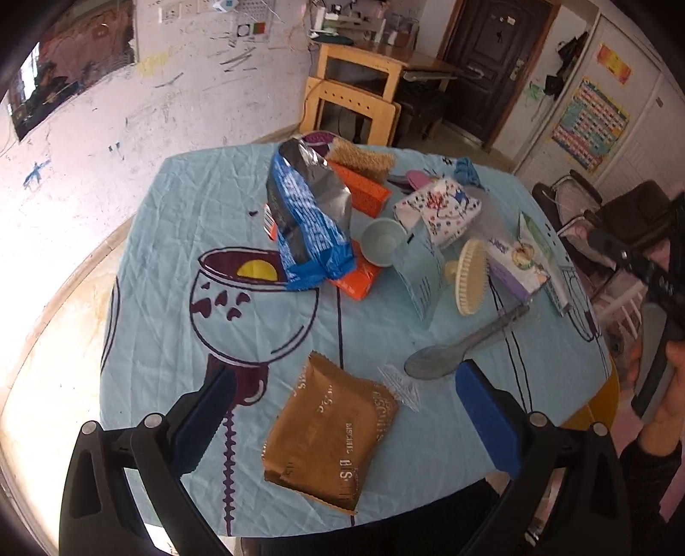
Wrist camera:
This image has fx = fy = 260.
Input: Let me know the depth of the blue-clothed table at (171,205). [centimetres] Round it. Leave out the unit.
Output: 22
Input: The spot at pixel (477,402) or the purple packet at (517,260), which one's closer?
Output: spot at pixel (477,402)
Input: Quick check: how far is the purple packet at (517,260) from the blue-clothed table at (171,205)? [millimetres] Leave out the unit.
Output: 350
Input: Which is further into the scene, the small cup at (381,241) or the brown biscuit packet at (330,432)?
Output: small cup
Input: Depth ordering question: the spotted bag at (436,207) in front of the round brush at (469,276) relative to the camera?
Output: no
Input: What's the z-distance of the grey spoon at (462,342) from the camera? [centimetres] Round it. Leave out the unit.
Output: 20
